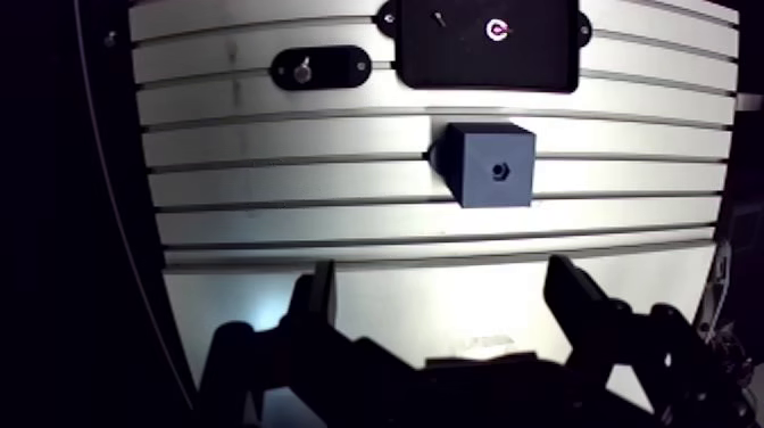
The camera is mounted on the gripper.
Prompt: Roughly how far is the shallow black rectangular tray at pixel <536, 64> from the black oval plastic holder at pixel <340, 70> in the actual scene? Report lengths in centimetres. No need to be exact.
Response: 21 cm

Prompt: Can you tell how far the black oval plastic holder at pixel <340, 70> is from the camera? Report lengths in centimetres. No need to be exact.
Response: 43 cm

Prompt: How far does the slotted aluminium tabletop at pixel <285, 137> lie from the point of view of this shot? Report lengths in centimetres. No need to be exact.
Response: 46 cm

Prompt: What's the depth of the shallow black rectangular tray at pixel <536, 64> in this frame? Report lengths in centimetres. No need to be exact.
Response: 43 cm

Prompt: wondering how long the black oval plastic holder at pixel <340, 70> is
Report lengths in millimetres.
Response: 106 mm

